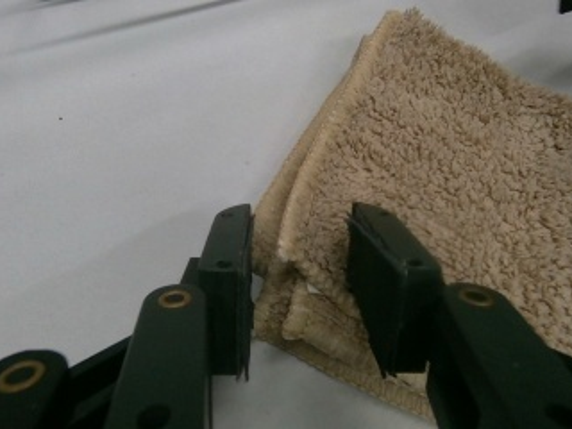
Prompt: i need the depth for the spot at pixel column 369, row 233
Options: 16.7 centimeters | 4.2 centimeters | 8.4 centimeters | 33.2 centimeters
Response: 8.4 centimeters

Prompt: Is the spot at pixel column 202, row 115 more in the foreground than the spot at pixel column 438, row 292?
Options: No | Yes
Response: No

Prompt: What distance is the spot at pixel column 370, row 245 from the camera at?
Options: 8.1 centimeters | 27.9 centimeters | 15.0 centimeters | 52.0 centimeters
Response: 8.1 centimeters

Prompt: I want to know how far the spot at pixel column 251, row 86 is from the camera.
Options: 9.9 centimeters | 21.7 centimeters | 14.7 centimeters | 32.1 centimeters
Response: 14.7 centimeters

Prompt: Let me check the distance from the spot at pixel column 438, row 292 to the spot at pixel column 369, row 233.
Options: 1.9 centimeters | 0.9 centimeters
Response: 1.9 centimeters

